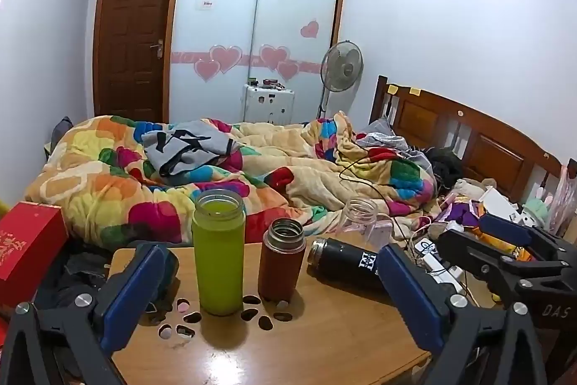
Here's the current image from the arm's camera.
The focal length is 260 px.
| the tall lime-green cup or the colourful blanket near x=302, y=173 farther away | the colourful blanket |
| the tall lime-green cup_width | 5.8 centimeters |
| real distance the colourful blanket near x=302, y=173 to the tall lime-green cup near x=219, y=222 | 57.6 centimeters |
